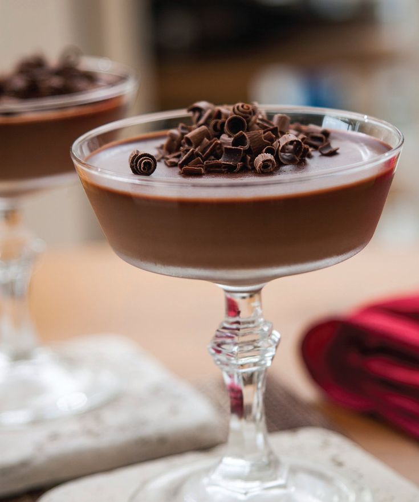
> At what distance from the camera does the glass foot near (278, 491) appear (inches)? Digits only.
16.3
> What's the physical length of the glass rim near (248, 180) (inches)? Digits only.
3.8
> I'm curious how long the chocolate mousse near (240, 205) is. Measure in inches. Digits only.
3.2
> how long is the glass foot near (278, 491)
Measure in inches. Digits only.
3.1
